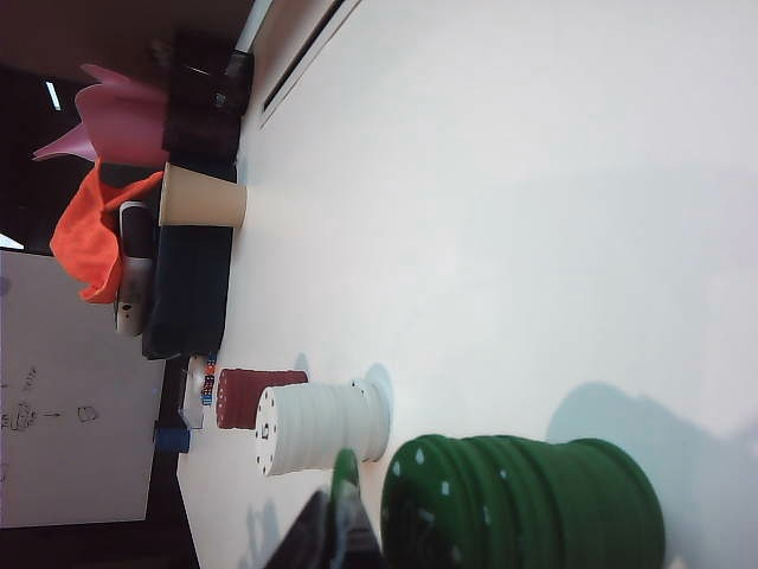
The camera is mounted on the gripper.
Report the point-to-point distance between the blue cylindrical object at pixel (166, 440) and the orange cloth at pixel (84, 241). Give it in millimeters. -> about 358 millimetres
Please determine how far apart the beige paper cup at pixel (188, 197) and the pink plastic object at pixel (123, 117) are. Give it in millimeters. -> about 209 millimetres
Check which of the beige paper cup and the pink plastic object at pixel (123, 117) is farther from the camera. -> the pink plastic object
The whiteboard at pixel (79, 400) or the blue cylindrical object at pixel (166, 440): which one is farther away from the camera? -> the whiteboard
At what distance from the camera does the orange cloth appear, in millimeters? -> about 705 millimetres
